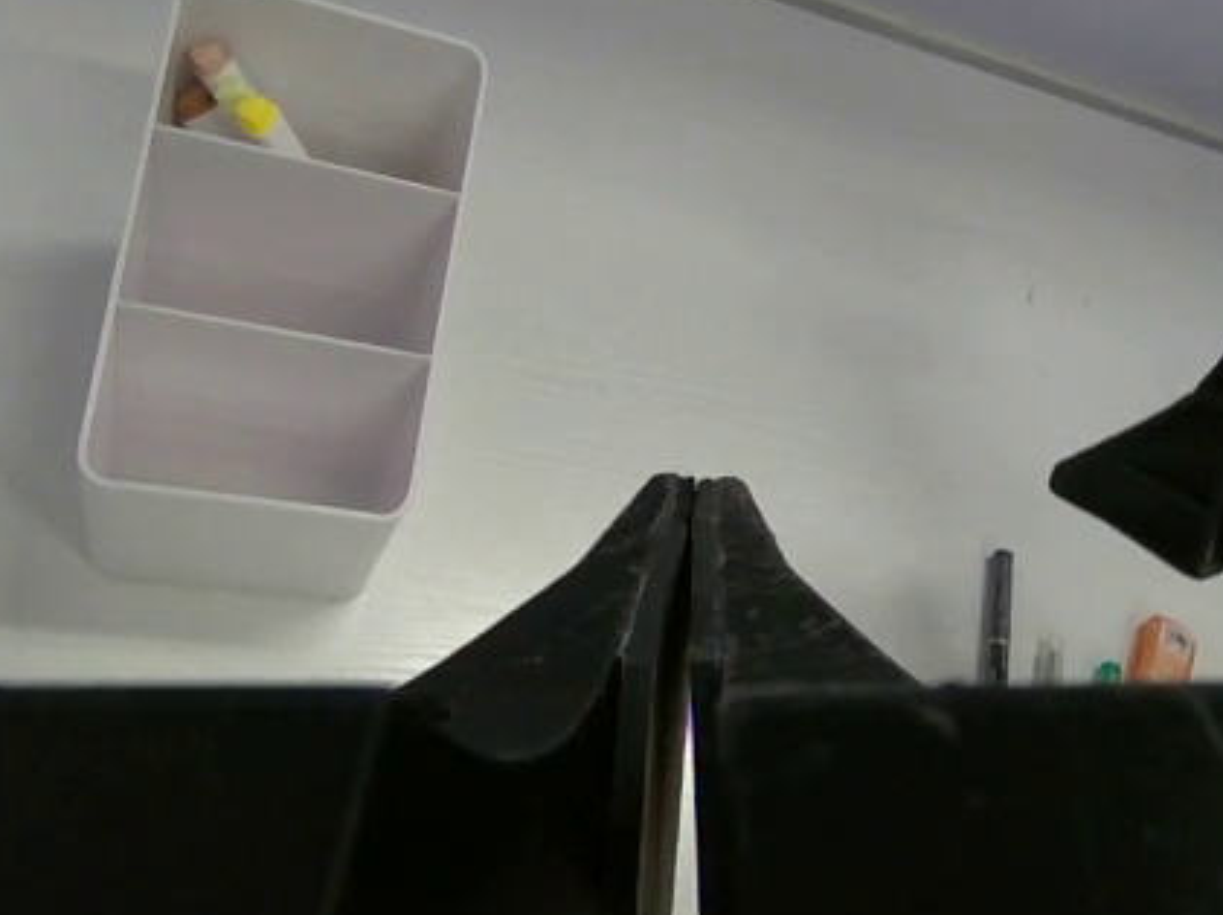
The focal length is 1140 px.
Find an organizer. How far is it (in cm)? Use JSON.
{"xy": [254, 411], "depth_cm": 37.2}
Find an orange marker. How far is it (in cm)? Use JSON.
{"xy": [1166, 643], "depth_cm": 54.3}
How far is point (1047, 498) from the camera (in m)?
0.57
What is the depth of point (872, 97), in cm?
68.4
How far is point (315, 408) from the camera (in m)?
0.37
